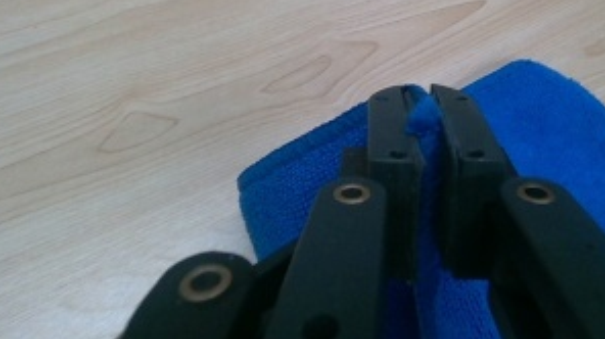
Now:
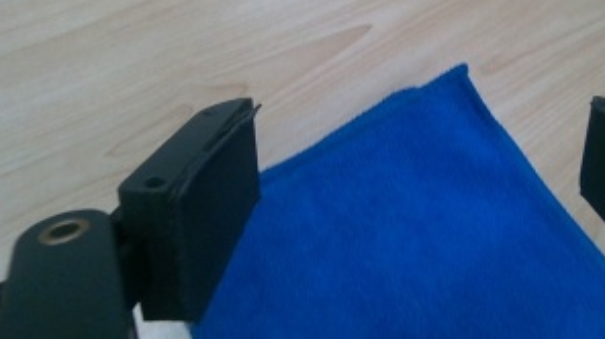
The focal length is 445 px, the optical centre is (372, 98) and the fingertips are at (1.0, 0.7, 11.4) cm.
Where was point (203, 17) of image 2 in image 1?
out of view
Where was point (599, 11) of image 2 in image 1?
out of view
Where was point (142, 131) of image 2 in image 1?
[290, 74]
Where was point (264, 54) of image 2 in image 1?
[392, 17]
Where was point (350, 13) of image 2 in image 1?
out of view
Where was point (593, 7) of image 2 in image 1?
out of view
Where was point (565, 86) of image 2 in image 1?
out of view
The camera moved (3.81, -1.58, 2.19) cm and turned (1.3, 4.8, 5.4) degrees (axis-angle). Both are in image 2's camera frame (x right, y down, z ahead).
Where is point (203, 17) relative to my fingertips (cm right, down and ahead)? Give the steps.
Same point in image 1: out of view, so can't triangulate
Estimated depth: about 21.5 cm
Right of the camera = (x - centre x) * depth / focal length = (203 - 372) * 21.5 / 445 = -8.2 cm
Down from the camera = (y - centre y) * depth / focal length = (17 - 98) * 21.5 / 445 = -3.9 cm
From the fingertips = (right, down, depth) - fingertips = (-8.2, -3.9, 21.5) - (1.0, 0.7, 11.4) = (-9.2, -4.6, 10.1) cm
Between the fingers? no
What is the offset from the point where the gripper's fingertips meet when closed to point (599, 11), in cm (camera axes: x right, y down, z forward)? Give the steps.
Same point in image 1: out of view, so can't triangulate
Estimated depth: about 27.9 cm
Right of the camera: about 14.4 cm
Down from the camera: about -5.5 cm
From the fingertips = (right, down, depth) - fingertips = (14.4, -5.5, 27.9) - (1.0, 0.7, 11.4) = (13.4, -6.2, 16.5) cm
Between the fingers? no
